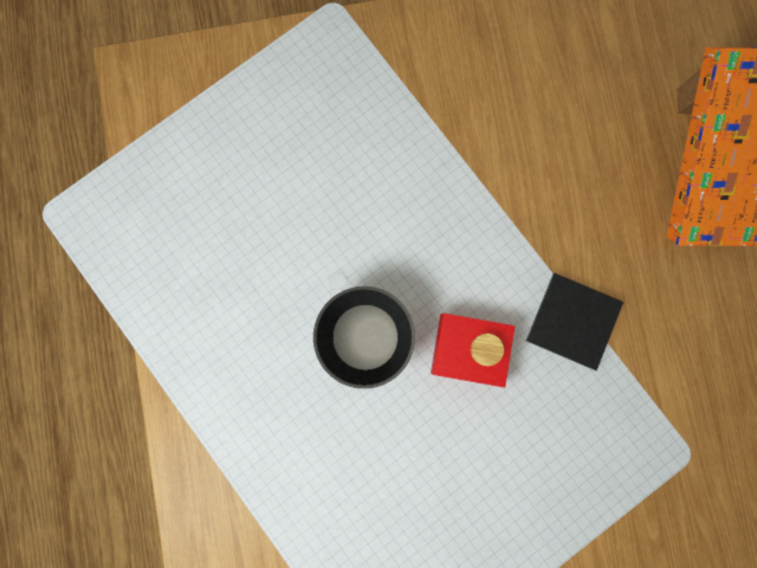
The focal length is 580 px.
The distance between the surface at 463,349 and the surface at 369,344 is 11 centimeters.
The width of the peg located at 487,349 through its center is 3 centimeters.
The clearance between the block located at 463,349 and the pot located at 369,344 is 3 centimeters.
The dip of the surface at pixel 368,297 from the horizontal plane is 76°.
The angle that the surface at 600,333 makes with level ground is 0°.
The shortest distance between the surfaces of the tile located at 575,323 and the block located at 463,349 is 2 centimeters.
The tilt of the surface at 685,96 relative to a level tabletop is 90°.
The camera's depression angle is 85°.
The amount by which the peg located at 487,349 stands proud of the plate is 1 centimeter.
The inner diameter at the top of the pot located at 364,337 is 10 centimeters.
